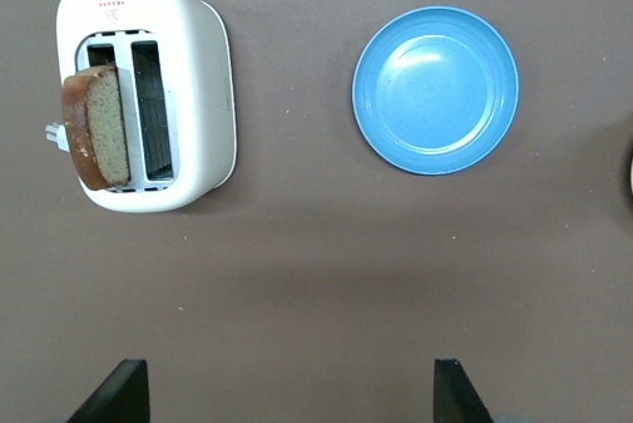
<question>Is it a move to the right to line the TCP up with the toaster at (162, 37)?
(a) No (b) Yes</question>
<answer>a</answer>
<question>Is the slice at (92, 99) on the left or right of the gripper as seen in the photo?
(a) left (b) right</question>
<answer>a</answer>
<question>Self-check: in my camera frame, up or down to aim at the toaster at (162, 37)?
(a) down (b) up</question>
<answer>b</answer>
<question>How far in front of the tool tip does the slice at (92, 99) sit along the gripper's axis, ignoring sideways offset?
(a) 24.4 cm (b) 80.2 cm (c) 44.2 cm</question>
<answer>a</answer>
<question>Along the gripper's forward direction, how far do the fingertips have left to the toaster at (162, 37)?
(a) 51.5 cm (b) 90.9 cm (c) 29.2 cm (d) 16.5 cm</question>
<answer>c</answer>
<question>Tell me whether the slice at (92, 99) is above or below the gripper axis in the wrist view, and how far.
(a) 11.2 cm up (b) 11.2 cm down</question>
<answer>a</answer>
